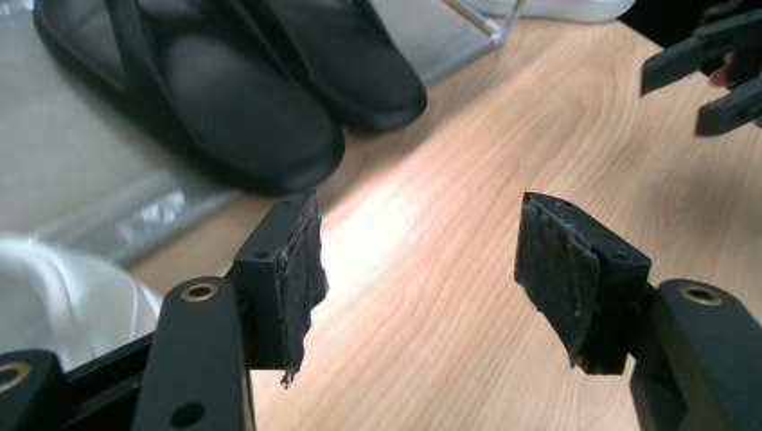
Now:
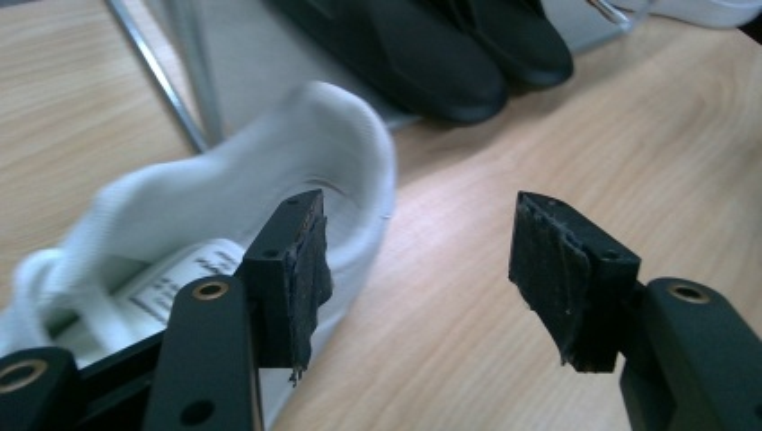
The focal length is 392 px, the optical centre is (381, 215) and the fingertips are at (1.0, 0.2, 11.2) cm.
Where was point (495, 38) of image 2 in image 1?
[331, 83]
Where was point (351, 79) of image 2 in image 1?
[165, 156]
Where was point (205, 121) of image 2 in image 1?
out of view
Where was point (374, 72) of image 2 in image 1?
[187, 147]
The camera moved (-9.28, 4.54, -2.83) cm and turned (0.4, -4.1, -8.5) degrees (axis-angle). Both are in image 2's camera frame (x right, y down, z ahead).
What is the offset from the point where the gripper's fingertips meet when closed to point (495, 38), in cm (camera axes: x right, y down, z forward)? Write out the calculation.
Same point in image 1: (331, 83)
Lens distortion: small
Without the rotation = (331, 83) rotated by (-0.4, 4.1, 8.5) degrees = (379, 83)
Parallax in x = 379 - 495 = -116 px
Pixels from centre = 379 - 381 = -2 px
Depth = (focal length * move right - pixels from centre * move ahead) / parallax = (392 * (-9.28) - (-2) * (-2.83)) / (-116) = (-3637.76 - 5.66) / (-116) = -3643.42 / (-116) = 31.4 cm
Right of the camera ≈ 9.2 cm
Down from the camera ≈ -14.4 cm
From the fingertips = (right, down, depth) - fingertips = (9.2, -14.4, 31.4) - (1.0, 0.2, 11.2) = (8.2, -14.6, 20.2) cm
If I closed now, would that point be between the fingertips? no
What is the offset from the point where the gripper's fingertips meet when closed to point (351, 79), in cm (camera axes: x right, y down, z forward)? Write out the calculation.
Same point in image 1: (165, 156)
Lens distortion: small
Without the rotation = (165, 156) rotated by (-0.4, 4.1, 8.5) degrees = (211, 133)
Parallax in x = 211 - 351 = -140 px
Pixels from centre = 211 - 381 = -170 px
Depth = (focal length * move right - pixels from centre * move ahead) / parallax = (392 * (-9.28) - (-170) * (-2.83)) / (-140) = (-3637.76 - 481.1) / (-140) = -4118.86 / (-140) = 29.4 cm
Right of the camera = (x - centre x) * depth / focal length = (351 - 381) * 29.4 / 392 = -2.2 cm
Down from the camera = (y - centre y) * depth / focal length = (79 - 215) * 29.4 / 392 = -10.2 cm
From the fingertips = (right, down, depth) - fingertips = (-2.2, -10.2, 29.4) - (1.0, 0.2, 11.2) = (-3.2, -10.4, 18.2) cm
If I closed now, would that point be between the fingertips? no
